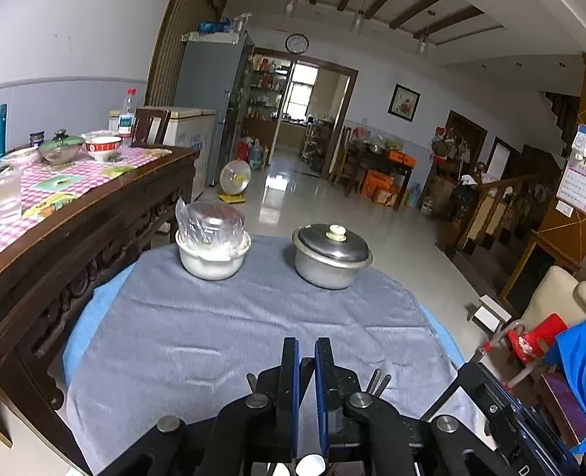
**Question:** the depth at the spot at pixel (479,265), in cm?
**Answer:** around 260.2 cm

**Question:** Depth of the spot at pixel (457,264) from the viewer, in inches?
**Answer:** around 110.6 in

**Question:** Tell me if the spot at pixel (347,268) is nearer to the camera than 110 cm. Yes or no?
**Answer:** yes

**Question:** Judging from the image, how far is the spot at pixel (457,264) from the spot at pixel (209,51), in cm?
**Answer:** around 357.1 cm

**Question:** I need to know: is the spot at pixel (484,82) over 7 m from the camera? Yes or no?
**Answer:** no

